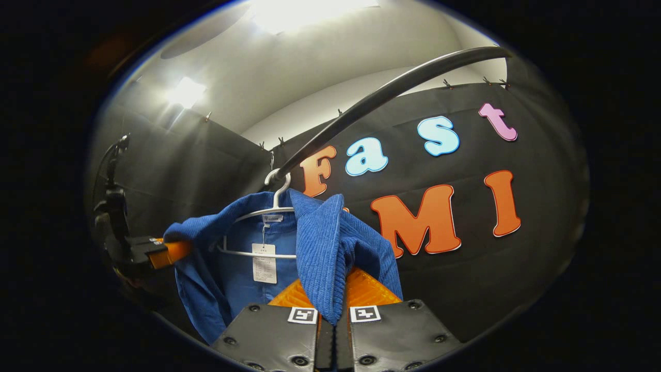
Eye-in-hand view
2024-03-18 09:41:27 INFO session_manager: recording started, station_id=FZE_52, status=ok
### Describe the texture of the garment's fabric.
The fabric has a ribbed texture with narrow raised lines.

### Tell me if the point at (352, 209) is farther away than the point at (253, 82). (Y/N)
N.

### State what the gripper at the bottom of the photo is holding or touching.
a blue garment

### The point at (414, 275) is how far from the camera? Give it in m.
Estimated at 0.569 m.

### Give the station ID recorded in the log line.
FZE_52

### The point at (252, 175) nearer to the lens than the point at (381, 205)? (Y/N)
N.

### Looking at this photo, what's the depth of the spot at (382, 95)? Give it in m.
It's about 0.142 m away.

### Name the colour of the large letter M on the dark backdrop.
orange

